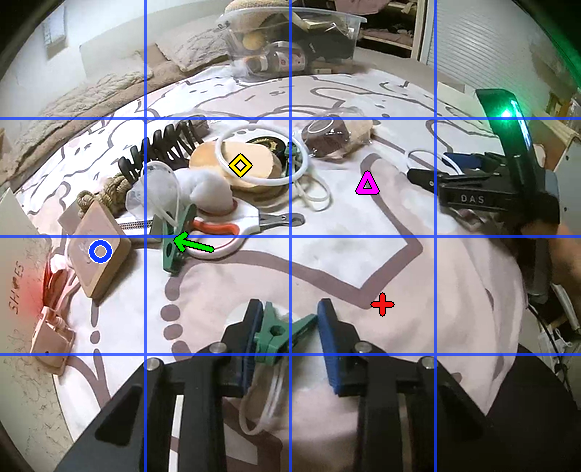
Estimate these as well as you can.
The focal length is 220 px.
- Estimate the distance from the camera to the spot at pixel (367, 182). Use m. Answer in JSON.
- {"result_m": 0.193}
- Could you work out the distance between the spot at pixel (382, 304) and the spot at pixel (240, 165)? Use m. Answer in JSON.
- {"result_m": 0.147}
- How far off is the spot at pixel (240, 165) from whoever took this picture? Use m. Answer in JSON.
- {"result_m": 0.171}
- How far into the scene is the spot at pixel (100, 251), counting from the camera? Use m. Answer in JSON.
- {"result_m": 0.135}
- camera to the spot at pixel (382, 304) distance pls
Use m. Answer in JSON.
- {"result_m": 0.125}
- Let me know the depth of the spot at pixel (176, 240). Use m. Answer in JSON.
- {"result_m": 0.146}
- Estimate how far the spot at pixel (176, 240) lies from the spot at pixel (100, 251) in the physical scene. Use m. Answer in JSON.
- {"result_m": 0.075}
